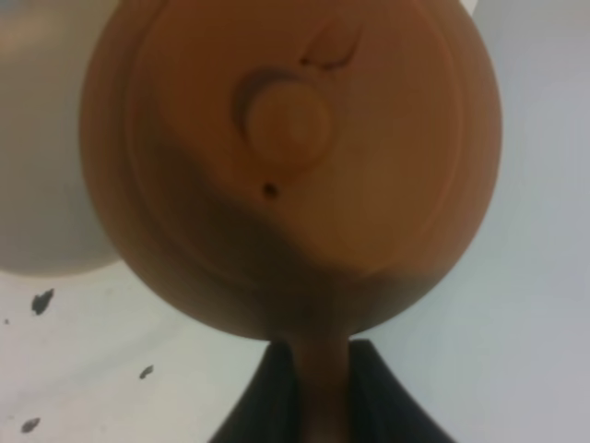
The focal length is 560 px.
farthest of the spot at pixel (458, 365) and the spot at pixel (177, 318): The spot at pixel (458, 365).
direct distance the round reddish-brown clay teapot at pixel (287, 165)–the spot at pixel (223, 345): 9 inches.
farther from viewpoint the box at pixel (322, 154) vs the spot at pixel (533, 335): No box in this image.
